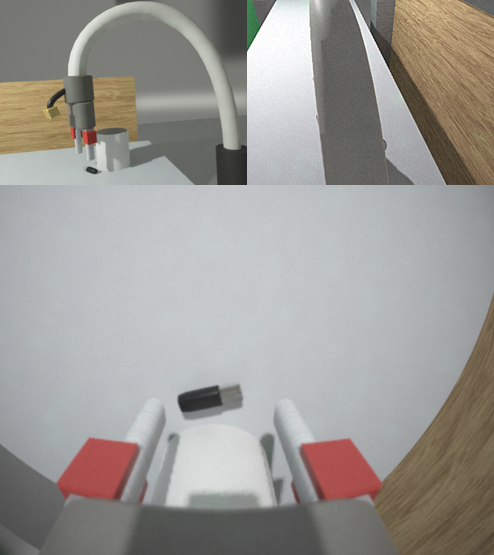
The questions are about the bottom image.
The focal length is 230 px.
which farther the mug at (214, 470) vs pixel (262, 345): pixel (262, 345)
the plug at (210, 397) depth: 15.3cm
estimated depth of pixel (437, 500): 31.6cm
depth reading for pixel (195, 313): 14.4cm
